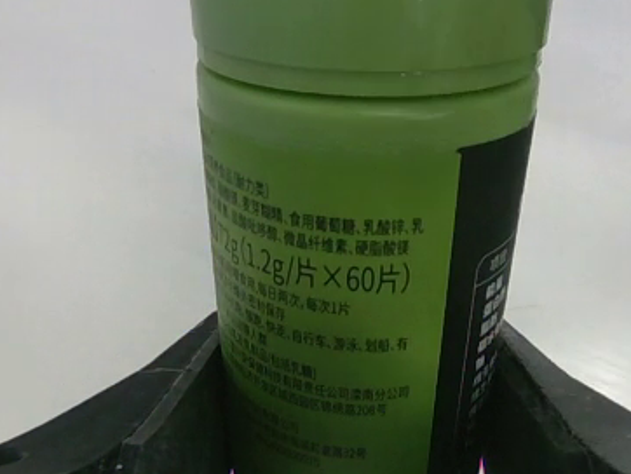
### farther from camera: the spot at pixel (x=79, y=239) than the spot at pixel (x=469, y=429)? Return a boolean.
True

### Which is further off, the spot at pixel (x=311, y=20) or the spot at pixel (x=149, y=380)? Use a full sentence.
Between the spot at pixel (x=311, y=20) and the spot at pixel (x=149, y=380), the one lying at greater depth is the spot at pixel (x=149, y=380).

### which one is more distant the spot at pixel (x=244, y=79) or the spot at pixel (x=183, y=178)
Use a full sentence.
Between the spot at pixel (x=244, y=79) and the spot at pixel (x=183, y=178), the one lying at greater depth is the spot at pixel (x=183, y=178).

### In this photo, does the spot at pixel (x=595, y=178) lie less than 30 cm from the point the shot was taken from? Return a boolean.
False

